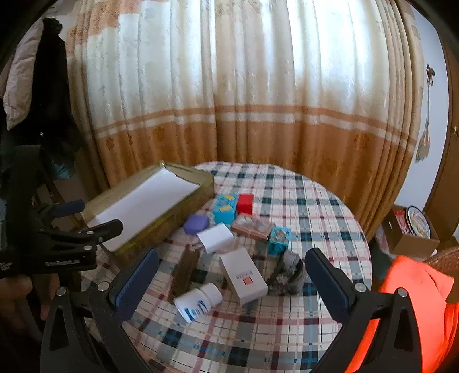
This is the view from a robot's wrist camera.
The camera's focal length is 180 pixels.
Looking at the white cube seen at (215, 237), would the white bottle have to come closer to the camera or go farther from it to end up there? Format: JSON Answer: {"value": "farther"}
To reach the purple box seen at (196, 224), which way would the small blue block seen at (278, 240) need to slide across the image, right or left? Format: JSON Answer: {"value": "left"}
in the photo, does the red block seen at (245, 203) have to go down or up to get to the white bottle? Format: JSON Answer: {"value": "down"}
